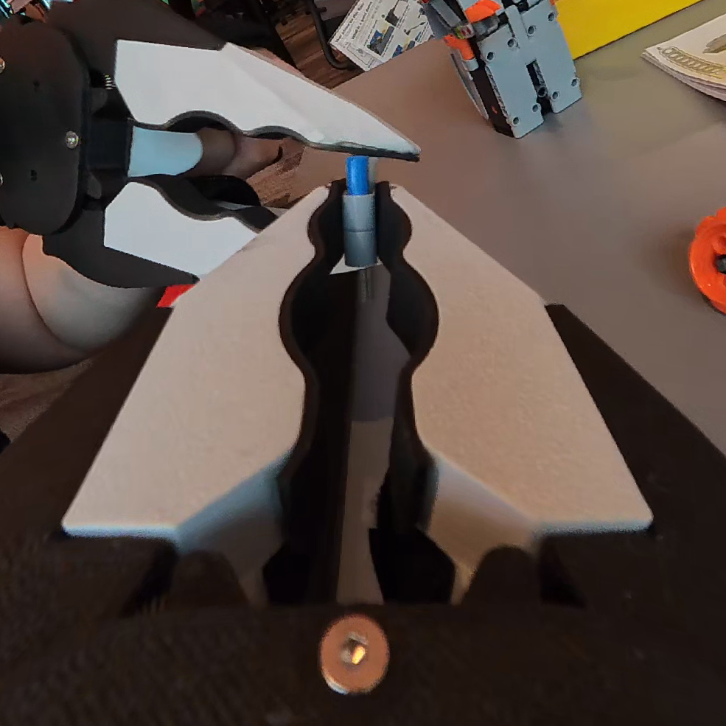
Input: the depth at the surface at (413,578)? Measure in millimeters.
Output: 216 millimeters
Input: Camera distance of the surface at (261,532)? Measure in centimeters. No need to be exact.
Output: 8 centimeters
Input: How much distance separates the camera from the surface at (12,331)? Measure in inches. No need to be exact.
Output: 16 inches
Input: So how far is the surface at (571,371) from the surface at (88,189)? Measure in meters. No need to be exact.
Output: 0.17 meters
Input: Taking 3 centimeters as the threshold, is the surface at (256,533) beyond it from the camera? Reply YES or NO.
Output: YES
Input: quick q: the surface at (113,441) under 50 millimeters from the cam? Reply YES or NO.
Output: NO
